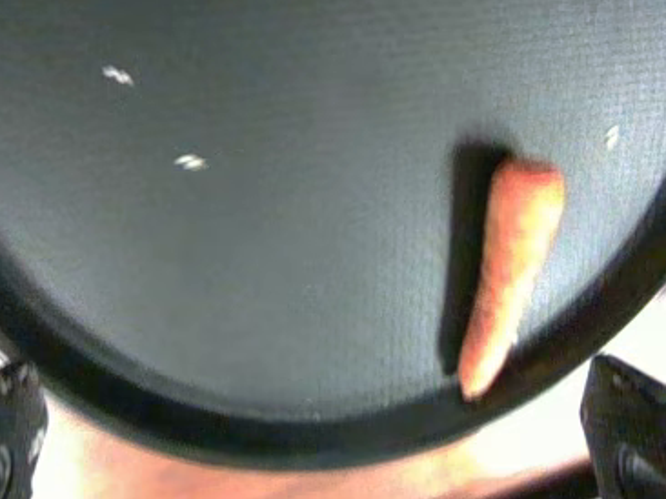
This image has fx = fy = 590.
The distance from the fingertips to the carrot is 177 mm.
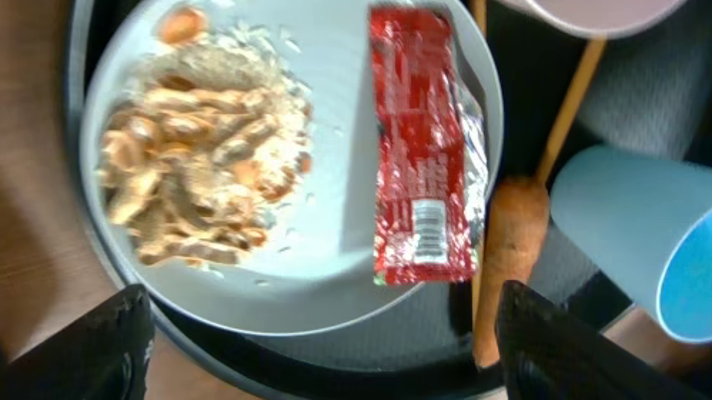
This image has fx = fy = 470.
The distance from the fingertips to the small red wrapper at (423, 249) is 149 mm.
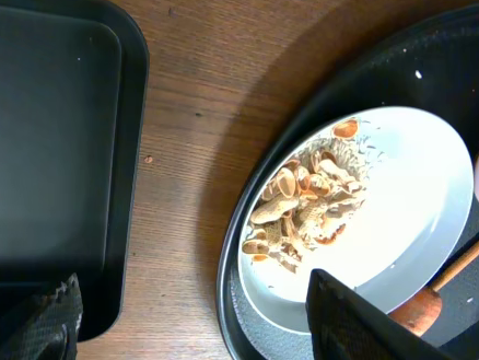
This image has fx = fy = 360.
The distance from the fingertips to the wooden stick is 327 mm.
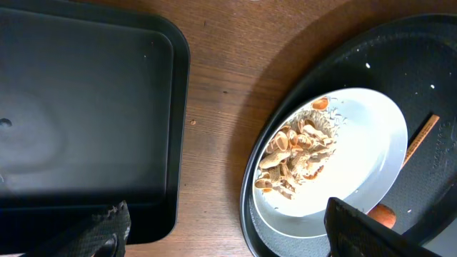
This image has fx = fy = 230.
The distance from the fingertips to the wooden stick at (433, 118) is 318 mm.
